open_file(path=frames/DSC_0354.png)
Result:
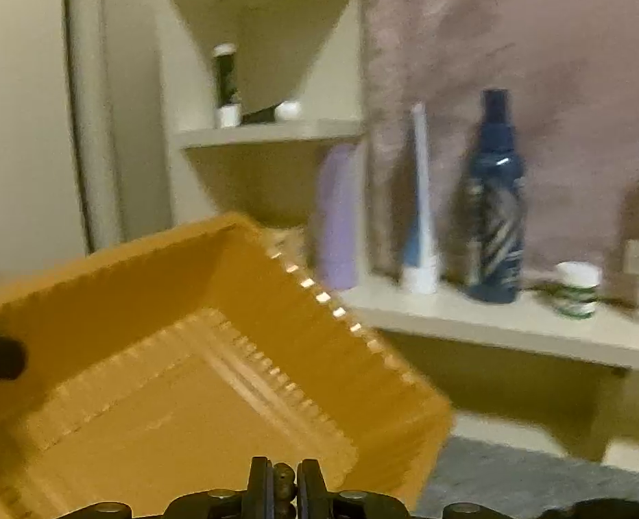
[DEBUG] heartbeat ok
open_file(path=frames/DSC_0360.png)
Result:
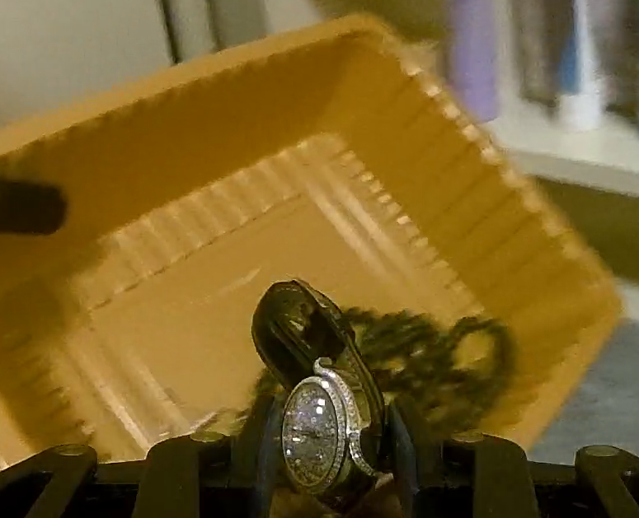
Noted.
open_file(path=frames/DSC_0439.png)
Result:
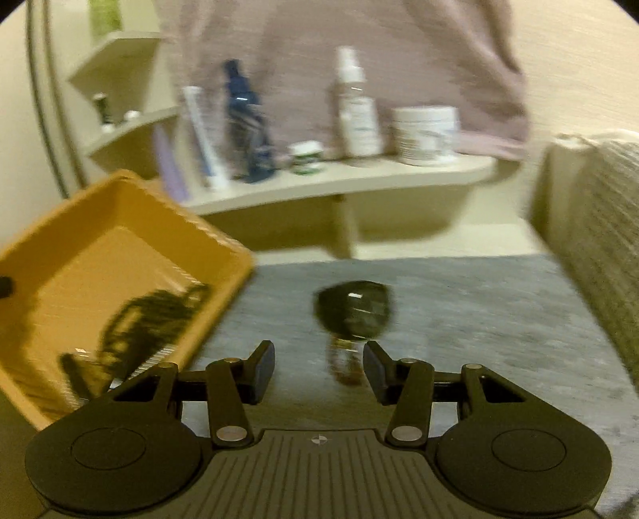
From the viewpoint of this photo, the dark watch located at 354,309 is 22.3 centimetres away.
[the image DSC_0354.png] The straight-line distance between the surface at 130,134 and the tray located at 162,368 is 32.8 centimetres.
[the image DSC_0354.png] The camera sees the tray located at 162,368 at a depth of 30.0 centimetres.
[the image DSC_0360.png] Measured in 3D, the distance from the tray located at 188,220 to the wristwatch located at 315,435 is 17.6 centimetres.
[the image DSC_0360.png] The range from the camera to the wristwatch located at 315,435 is 12.7 centimetres.
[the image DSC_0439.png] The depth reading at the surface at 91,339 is 22.0 centimetres.
